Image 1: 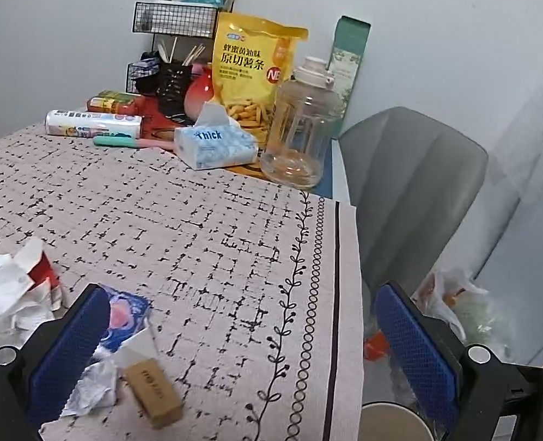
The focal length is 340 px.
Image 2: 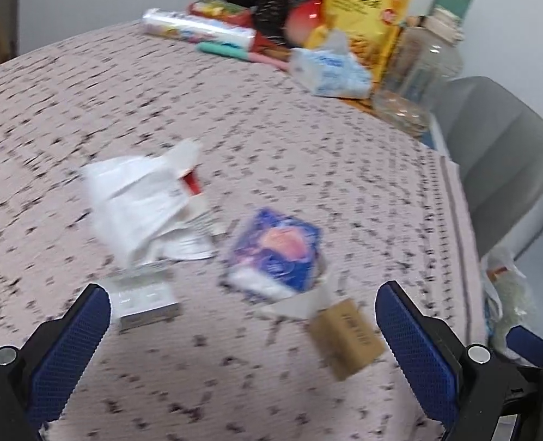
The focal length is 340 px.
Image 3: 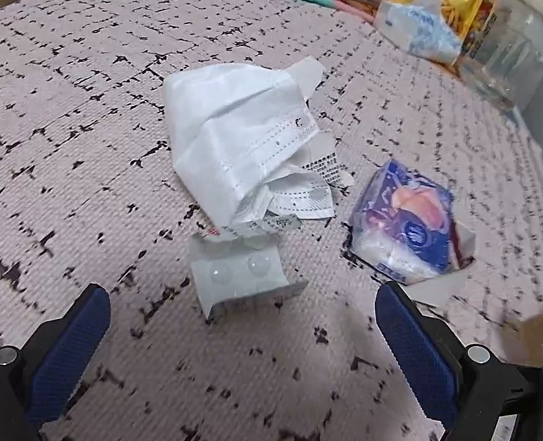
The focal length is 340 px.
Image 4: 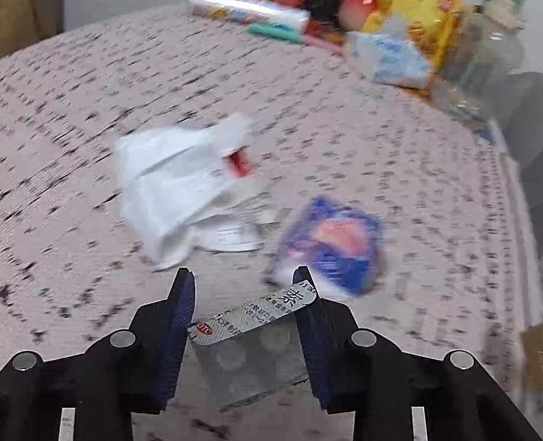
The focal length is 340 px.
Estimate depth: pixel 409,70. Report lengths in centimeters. approx. 46.8 cm
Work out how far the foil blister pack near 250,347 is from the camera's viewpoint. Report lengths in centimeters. approx. 11.5 cm
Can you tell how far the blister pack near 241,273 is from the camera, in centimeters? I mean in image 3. approx. 14.2 cm
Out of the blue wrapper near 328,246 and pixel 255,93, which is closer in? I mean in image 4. the blue wrapper near 328,246
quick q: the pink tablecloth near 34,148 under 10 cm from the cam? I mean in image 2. no
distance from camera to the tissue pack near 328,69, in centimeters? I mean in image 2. approx. 48.7 cm
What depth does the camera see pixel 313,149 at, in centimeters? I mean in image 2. approx. 39.4 cm
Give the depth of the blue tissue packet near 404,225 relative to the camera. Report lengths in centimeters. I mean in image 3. approx. 16.7 cm
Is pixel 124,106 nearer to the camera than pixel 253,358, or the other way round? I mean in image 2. pixel 253,358
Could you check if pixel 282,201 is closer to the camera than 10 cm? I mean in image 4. no
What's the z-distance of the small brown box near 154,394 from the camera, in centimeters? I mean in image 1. approx. 20.3 cm
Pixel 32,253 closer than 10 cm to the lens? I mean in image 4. no
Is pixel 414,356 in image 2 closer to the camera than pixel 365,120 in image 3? yes
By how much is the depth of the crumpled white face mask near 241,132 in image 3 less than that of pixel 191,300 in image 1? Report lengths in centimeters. 19.1 cm
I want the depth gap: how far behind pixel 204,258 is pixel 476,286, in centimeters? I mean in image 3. approx. 4.8 cm
